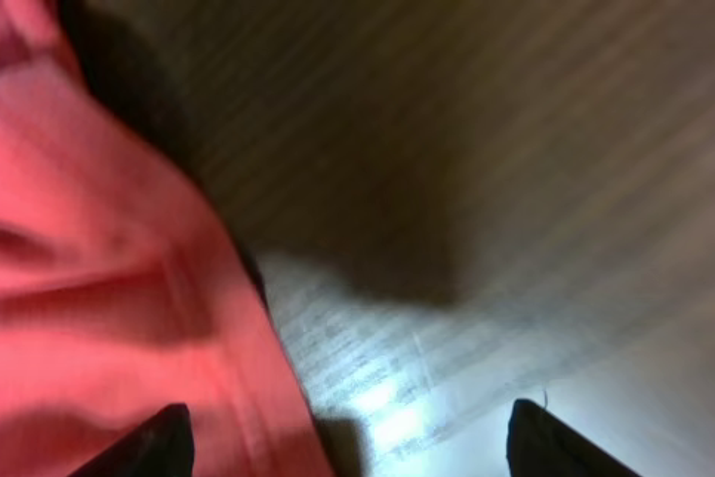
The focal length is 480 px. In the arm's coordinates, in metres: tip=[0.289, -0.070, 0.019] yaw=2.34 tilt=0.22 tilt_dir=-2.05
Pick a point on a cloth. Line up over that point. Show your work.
Cloth: pixel (73, 317)
Where the gripper would land: (354, 375)
Gap right in the picture ≈ -0.067 m
Gap up in the picture ≈ 0.017 m
Picture right, in the arm's axes = (cos(yaw), sin(yaw)) = (cos(2.34), sin(2.34)) = (-0.696, 0.718)
Picture up, in the arm's axes = (-sin(yaw), cos(yaw)) = (-0.718, -0.696)
Move = gap right × picture right + gap up × picture up = -0.067 × (-0.696, 0.718) + 0.017 × (-0.718, -0.696) = (0.034, -0.060) m
Goal = tip + move = (0.289, -0.070) + (0.034, -0.060) = (0.323, -0.130) m
Distance to move = √(0.034² + (-0.060)²) = 0.069 m
Lined up already (within 0.02 m)? 0.069 ≥ 0.02, so no
